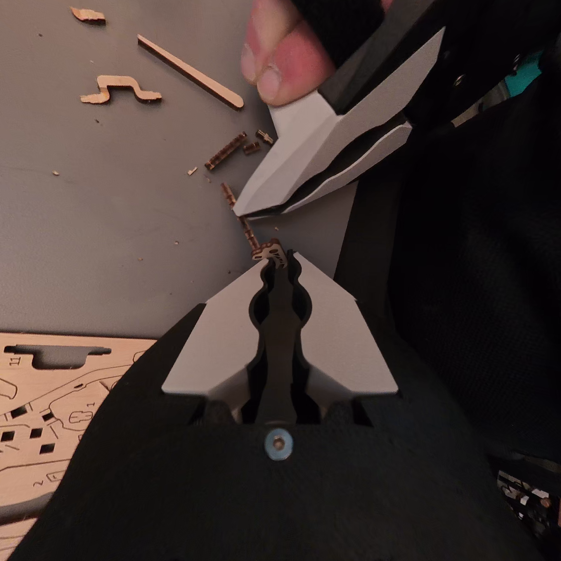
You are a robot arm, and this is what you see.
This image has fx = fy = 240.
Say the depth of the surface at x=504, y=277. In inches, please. Roughly 6.7 inches.
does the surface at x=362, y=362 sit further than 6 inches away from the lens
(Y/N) N
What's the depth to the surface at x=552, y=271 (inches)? Depth: 5.9 inches.
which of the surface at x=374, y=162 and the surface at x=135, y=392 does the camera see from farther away It would be the surface at x=374, y=162.
